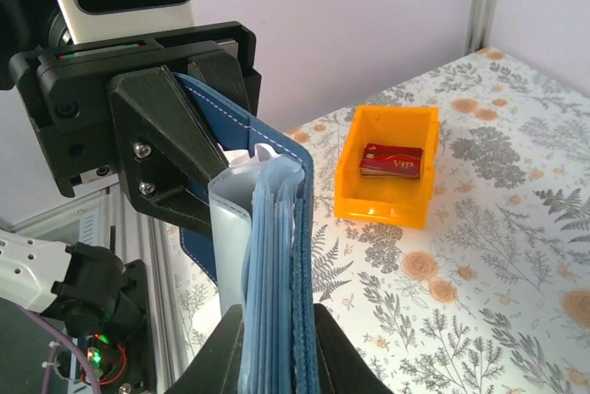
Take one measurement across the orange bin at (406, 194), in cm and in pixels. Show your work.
Actual size ≈ 12.1 cm
Edge pixels: (341, 156), (434, 169)
Size in the image = √((434 - 341)² + (169 - 156)²) = 94 px
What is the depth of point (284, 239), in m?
0.081
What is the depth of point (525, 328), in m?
0.388
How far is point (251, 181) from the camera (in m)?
0.104
